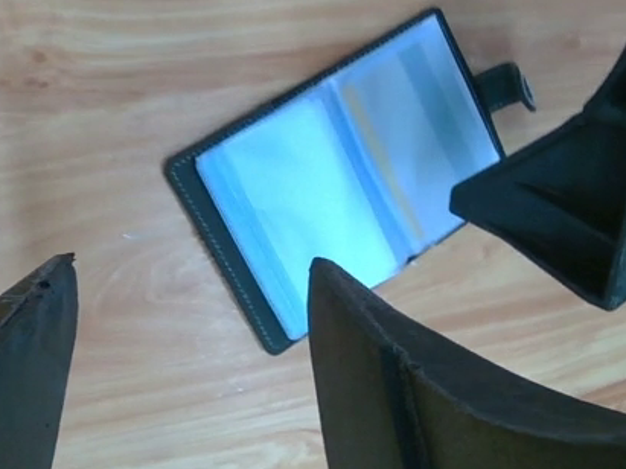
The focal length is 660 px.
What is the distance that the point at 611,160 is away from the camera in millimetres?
229

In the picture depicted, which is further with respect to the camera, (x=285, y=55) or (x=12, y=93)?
(x=285, y=55)

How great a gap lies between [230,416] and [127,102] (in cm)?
15.2

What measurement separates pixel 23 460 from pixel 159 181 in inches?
7.72

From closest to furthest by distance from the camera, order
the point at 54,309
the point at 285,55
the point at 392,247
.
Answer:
1. the point at 54,309
2. the point at 285,55
3. the point at 392,247

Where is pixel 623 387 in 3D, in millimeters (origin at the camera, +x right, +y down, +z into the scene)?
(172, 86, 413)

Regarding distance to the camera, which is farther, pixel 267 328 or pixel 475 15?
pixel 475 15

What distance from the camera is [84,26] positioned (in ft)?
0.85

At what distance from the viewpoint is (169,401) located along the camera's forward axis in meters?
0.30

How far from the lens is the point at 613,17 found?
37.9 centimetres

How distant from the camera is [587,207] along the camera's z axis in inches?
9.49

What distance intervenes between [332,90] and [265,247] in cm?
7.8

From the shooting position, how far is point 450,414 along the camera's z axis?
72 mm

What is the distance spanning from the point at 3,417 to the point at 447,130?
0.917 ft

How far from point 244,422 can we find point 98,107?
161 millimetres

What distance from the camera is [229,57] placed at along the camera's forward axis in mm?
289

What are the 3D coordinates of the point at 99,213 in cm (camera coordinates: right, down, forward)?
(-9.2, -0.9, 27.3)

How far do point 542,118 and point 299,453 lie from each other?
0.699ft

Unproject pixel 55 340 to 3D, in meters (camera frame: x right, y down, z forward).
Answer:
(-0.048, 0.020, 0.117)

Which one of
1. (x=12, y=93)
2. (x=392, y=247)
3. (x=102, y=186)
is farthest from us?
(x=392, y=247)

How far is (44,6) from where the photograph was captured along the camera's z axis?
25.3 centimetres

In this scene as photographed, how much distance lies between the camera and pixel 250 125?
0.29 metres

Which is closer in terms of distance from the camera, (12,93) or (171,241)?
(12,93)
